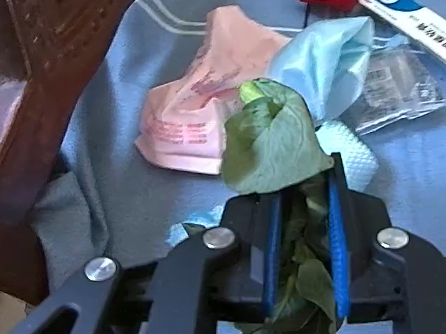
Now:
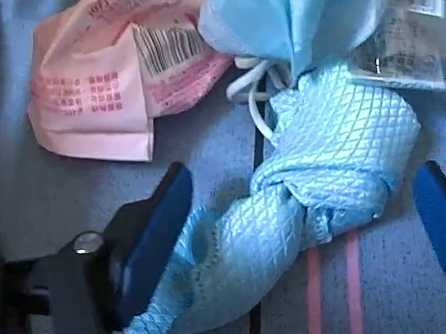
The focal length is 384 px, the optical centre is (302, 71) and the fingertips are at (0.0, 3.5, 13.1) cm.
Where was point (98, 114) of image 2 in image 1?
[192, 145]
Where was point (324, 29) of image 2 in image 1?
[331, 96]
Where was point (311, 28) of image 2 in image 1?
[325, 95]
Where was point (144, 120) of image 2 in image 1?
[217, 151]
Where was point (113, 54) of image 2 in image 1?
[204, 113]
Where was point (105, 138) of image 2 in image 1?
[193, 159]
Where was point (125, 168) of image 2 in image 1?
[201, 178]
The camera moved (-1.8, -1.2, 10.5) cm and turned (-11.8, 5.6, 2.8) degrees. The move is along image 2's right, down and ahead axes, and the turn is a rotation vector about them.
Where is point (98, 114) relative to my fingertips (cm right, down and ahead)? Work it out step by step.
Match in image 1: (192, 145)
Lens distortion: too large to triangulate
Depth ≈ 11.8 cm
Right of the camera ≈ -7.0 cm
Down from the camera ≈ 1.5 cm
Offset = (right, down, depth) − fingertips = (-7.0, 1.5, 11.8) − (0.0, 3.5, 13.1) = (-7.0, -2.0, -1.3) cm
Between the fingers? no
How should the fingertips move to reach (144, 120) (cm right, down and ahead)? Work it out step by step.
Match in image 1: (217, 151)
Lens distortion: significant, but it mostly cancels in the depth
Corrected for the turn = (217, 151) rotated by (11.8, -5.6, -2.8) degrees = (181, 77)
Shift in y = 77 − 120 = -43 px
Pixels from centre = 77 − 71 = 6 px
Depth = (focal length × move down − pixels from centre × move ahead) ÷ shift = (384 × (-1.2) − 6 × 10.5) ÷ (-43) = (-460.8 − 63) ÷ (-43) = -523.8 ÷ (-43) = 12.2 cm
Right of the camera ≈ -5.4 cm
Down from the camera ≈ 1.7 cm
Offset = (right, down, depth) − fingertips = (-5.4, 1.7, 12.2) − (0.0, 3.5, 13.1) = (-5.4, -1.8, -0.9) cm
Between the fingers? no
